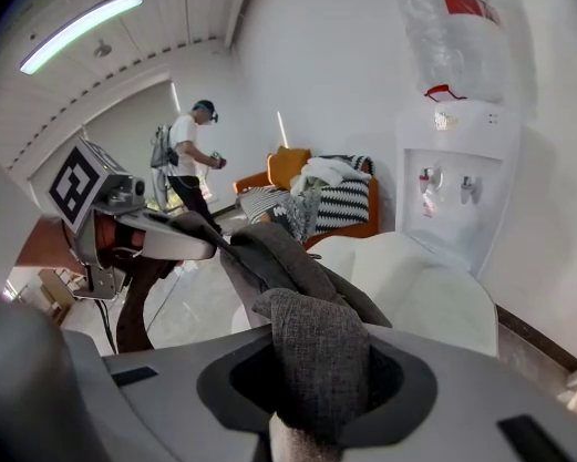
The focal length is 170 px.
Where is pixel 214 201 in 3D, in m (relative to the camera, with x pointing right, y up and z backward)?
(-1.215, 0.487, -2.677)

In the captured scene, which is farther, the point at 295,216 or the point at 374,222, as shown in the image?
the point at 374,222

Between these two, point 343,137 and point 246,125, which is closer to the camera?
point 343,137

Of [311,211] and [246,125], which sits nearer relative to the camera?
[311,211]

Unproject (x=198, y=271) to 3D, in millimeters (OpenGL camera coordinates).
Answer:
(-855, -375, -1502)

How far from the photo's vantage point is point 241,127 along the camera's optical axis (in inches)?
91.56

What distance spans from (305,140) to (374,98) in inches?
30.34

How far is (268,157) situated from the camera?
182.1 cm

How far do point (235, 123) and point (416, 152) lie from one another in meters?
2.669

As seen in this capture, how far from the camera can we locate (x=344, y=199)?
730mm

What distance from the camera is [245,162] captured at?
2.528m

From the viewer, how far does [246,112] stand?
7.377 ft

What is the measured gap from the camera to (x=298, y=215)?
0.674 metres

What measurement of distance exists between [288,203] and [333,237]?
24.0 cm

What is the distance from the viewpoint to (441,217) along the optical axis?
32.5 cm

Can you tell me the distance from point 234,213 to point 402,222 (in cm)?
255.2

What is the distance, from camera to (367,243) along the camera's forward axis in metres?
0.481

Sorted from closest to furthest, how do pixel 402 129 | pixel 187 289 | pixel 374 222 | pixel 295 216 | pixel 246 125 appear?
pixel 402 129 → pixel 295 216 → pixel 374 222 → pixel 187 289 → pixel 246 125

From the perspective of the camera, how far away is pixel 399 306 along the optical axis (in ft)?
0.912

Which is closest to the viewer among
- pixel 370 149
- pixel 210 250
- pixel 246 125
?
pixel 210 250

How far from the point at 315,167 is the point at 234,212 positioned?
2.162m

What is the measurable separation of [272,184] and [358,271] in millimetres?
1615

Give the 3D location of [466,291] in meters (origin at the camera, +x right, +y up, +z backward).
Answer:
(0.340, -0.118, -0.200)
